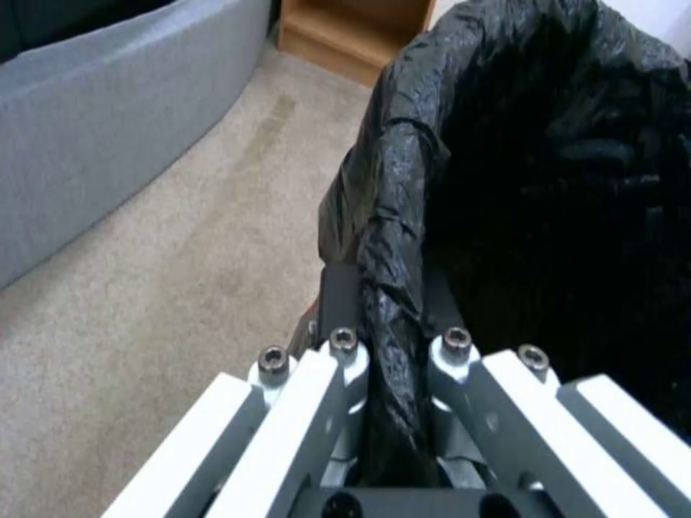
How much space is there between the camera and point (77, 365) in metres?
0.40

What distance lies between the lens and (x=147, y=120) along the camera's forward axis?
541 millimetres

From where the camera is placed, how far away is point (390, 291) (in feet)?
0.34

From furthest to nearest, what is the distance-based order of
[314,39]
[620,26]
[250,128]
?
[314,39] → [250,128] → [620,26]

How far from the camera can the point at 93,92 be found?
44.5 cm

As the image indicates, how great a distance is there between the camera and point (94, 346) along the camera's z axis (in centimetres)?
41.8

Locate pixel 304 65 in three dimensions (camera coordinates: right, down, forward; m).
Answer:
(-0.122, -0.408, 0.995)

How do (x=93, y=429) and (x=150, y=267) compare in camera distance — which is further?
(x=150, y=267)

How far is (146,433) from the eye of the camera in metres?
0.38

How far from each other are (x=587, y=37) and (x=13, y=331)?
0.57 metres

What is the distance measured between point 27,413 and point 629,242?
53.0cm

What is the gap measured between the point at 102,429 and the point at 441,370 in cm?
41.8

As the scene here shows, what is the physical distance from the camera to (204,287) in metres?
0.51

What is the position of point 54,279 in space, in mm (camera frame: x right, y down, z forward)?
(-381, 21, 450)

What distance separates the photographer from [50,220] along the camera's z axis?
1.465 feet

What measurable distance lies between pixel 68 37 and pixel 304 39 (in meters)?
0.67

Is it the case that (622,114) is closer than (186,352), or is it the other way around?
(622,114)

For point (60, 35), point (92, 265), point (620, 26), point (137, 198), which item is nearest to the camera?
point (620, 26)

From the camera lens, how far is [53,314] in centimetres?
42.6

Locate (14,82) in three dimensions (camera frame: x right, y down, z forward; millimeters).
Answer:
(-355, -140, 370)

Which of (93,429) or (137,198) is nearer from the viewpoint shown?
(93,429)

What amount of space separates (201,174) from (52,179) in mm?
234
